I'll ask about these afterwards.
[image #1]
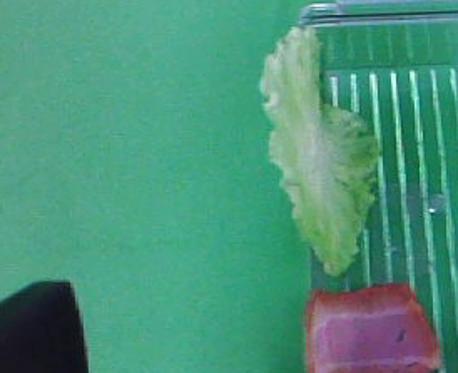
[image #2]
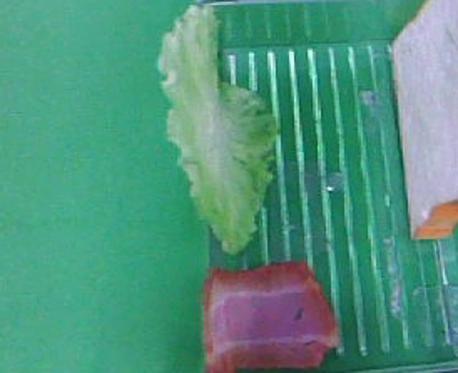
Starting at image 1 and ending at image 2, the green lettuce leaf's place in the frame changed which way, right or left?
Left

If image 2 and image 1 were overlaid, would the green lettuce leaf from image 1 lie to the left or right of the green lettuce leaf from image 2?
Right

